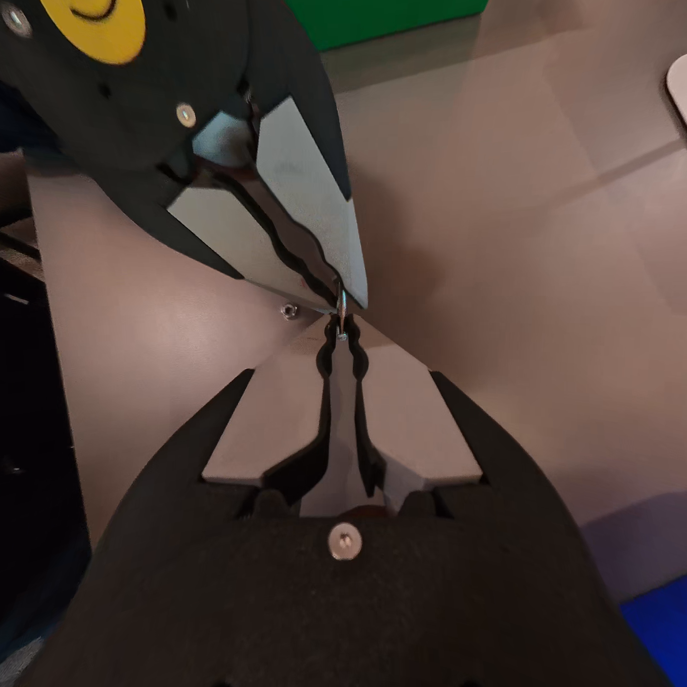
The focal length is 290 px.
From the viewpoint, the spot at pixel (424, 53) is farther than the spot at pixel (384, 536) by approximately 190 mm.
As for the spot at pixel (230, 153) and the spot at pixel (665, 252), the farther away is the spot at pixel (665, 252).
From the camera's viewpoint, the farther of the spot at pixel (569, 282) and the spot at pixel (600, 620) is the spot at pixel (569, 282).
